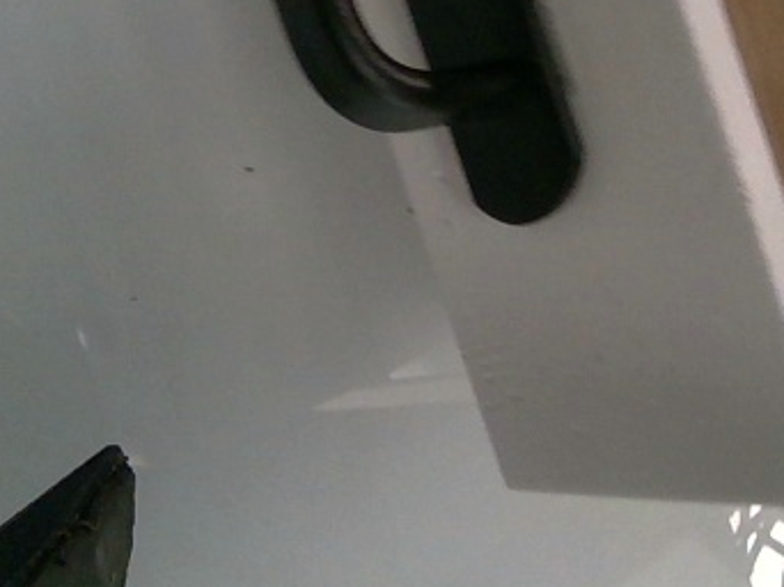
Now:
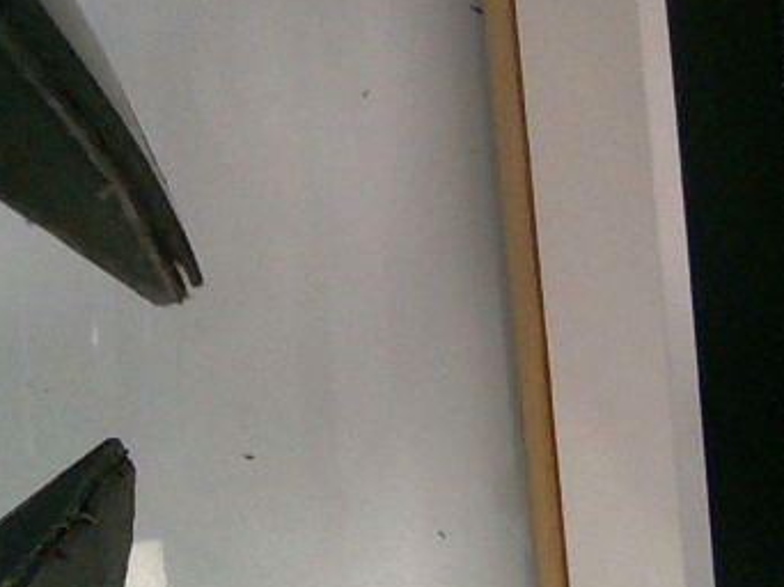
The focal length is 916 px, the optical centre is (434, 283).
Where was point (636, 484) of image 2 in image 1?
hidden
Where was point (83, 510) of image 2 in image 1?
on the gripper
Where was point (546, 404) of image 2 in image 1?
hidden
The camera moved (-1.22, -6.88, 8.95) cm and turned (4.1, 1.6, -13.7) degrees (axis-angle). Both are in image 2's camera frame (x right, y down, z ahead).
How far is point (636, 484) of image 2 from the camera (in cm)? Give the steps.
Match in image 1: hidden, so can't triangulate
Estimated depth ≈ 22.0 cm
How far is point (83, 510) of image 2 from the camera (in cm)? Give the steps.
Match in image 1: it moves with the camera, so can't triangulate
Estimated depth ≈ 8.6 cm
